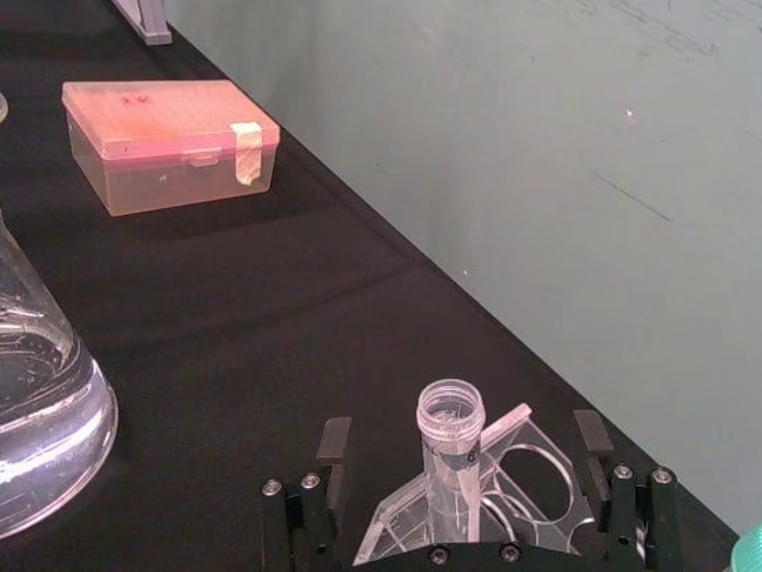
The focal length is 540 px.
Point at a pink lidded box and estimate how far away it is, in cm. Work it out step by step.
Location: (167, 144)
Endpoints: (70, 149), (278, 145)
Size in pixels = √((278 − 70)² + (149 − 145)²) = 208 px
True size ≈ 13.7 cm
Depth = focal length × true size / size in pixels = 540 × 13.7 / 208 = 35.6 cm
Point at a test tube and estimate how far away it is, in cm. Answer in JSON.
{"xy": [452, 440], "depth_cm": 14.2}
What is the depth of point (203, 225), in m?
0.363
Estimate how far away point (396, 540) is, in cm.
17.0
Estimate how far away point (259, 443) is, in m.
0.256
